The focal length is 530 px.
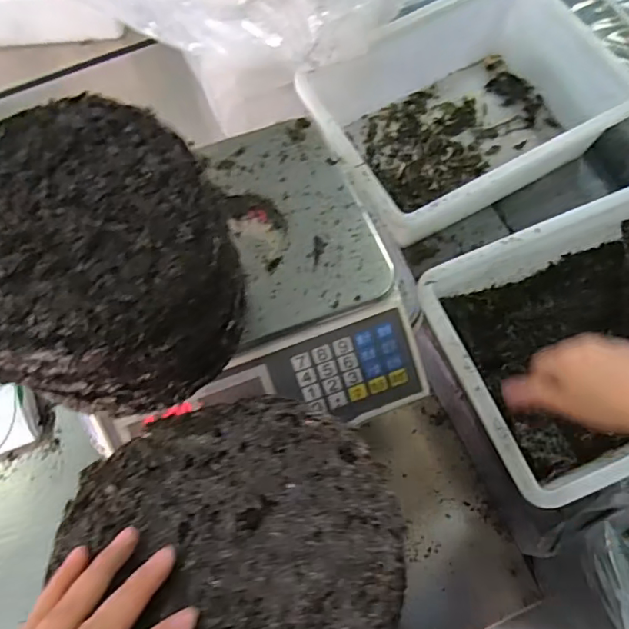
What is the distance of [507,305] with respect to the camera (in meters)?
0.642

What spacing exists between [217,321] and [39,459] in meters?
0.490

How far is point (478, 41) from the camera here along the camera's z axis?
0.842 metres

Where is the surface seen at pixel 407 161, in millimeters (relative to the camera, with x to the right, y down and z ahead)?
(134, -214, 791)

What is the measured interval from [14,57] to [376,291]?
96.9cm

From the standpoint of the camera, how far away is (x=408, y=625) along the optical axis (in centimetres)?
62.7

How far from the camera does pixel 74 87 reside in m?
1.006

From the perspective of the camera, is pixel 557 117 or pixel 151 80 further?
pixel 151 80

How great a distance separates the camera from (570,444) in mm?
563

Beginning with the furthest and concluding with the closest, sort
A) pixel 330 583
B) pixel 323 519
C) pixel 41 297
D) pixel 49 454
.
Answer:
pixel 49 454, pixel 41 297, pixel 323 519, pixel 330 583

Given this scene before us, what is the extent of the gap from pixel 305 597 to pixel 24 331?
23.6 cm

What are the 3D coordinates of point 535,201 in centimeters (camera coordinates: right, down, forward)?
(30.7, -15.2, 75.9)

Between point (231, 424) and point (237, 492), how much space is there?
0.050 m

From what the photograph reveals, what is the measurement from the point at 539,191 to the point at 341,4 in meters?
0.351

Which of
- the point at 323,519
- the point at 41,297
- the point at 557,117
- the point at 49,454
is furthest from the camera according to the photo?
the point at 557,117

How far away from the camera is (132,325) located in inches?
13.23

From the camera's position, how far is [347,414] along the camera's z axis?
21.03 inches

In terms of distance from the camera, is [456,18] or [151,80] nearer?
[456,18]

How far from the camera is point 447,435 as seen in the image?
721 mm

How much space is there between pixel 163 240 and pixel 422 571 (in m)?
0.536

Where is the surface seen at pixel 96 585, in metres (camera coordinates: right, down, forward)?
(-0.112, 0.140, 0.257)

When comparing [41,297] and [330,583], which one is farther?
[41,297]

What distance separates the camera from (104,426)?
0.498 meters
